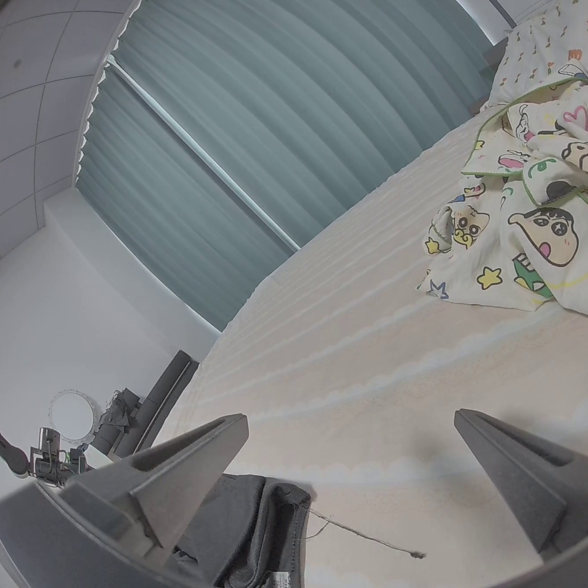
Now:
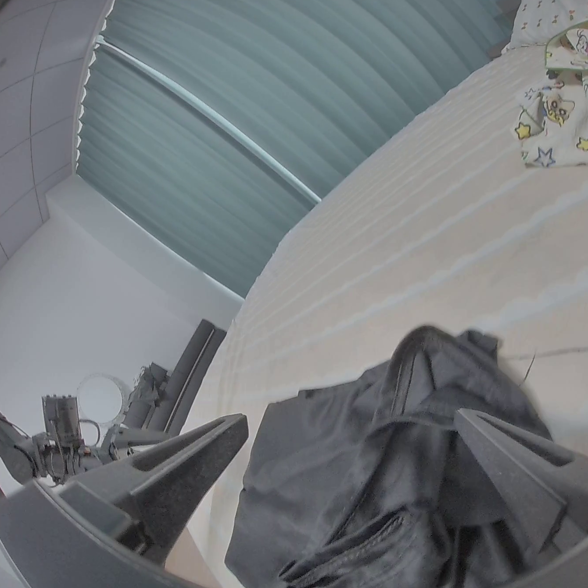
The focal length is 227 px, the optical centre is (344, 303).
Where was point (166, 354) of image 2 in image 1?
[139, 381]
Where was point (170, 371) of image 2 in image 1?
[143, 399]
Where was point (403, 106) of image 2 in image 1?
[382, 162]
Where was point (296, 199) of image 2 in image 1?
[277, 245]
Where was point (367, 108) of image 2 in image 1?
[347, 163]
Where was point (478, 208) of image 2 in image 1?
[367, 335]
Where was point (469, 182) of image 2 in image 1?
[377, 294]
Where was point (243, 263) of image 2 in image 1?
[224, 300]
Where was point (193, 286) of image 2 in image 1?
[174, 316]
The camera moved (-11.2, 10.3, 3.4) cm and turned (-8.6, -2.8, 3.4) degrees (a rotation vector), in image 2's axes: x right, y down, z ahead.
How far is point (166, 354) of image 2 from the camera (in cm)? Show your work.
In image 1: (139, 381)
Lens distortion: too large to triangulate
Depth by eye ~ 182.8 cm
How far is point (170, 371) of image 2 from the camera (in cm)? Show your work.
In image 1: (143, 399)
Lens distortion: too large to triangulate
Depth by eye ~ 180.0 cm
